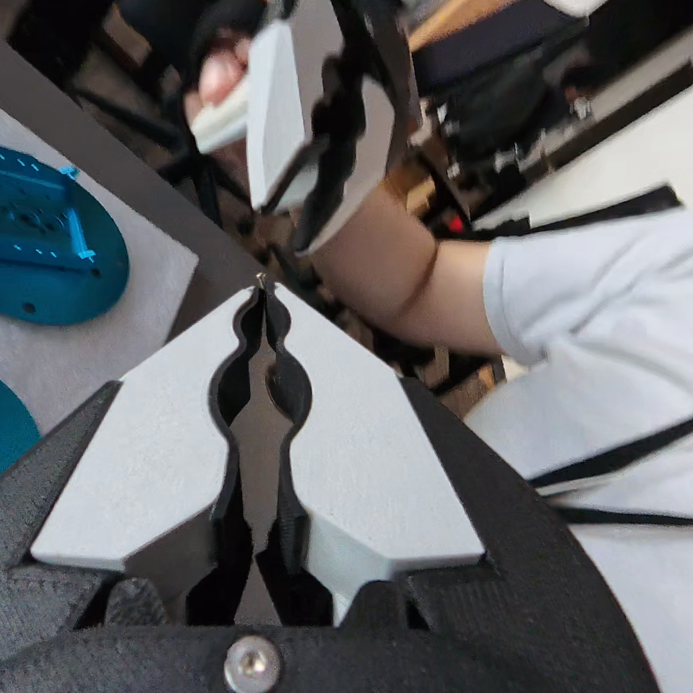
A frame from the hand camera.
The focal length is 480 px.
3D distance between the square block near column 19, row 232 and the point at column 21, row 502:
13.6 centimetres
3D distance between the point at column 63, row 219 and the point at column 500, row 191:
399.0 centimetres
3D distance between the point at column 286, row 97 and the point at column 376, row 28:
8.8 centimetres
3D distance between the point at column 304, row 117 and the point at column 488, row 361:
101.4 centimetres
nearer the camera, the square block near column 19, row 232 or the point at column 21, row 502:
The point at column 21, row 502
